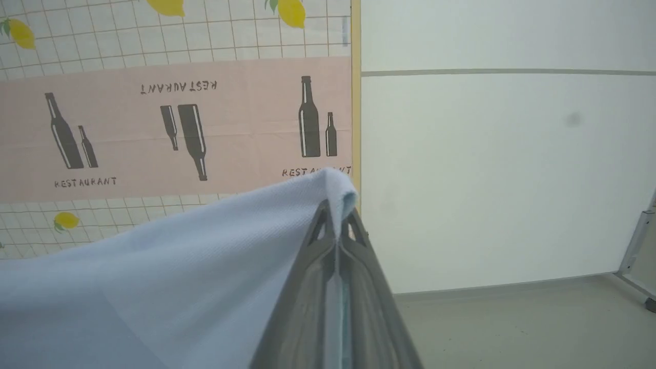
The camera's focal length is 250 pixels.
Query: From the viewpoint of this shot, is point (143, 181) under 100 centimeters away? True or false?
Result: True
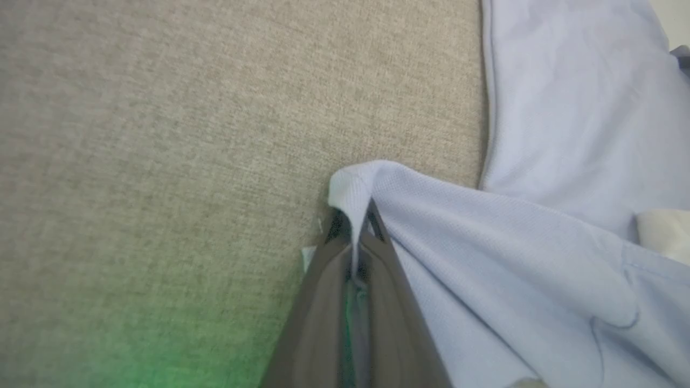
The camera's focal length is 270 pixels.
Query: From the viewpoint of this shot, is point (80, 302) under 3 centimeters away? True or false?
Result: False
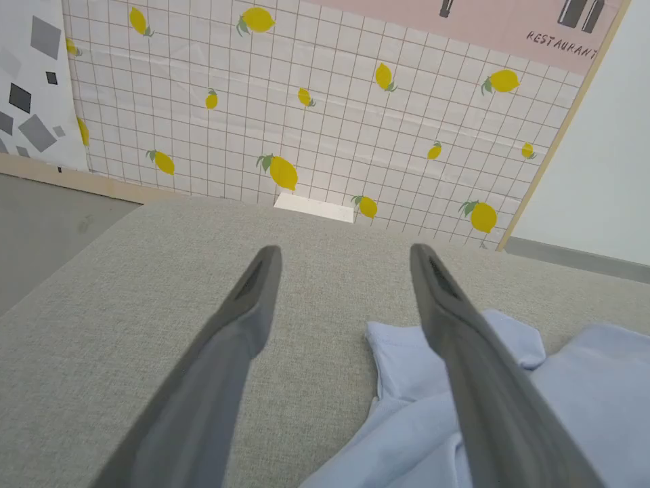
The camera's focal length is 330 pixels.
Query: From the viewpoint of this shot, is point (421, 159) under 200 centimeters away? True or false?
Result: True
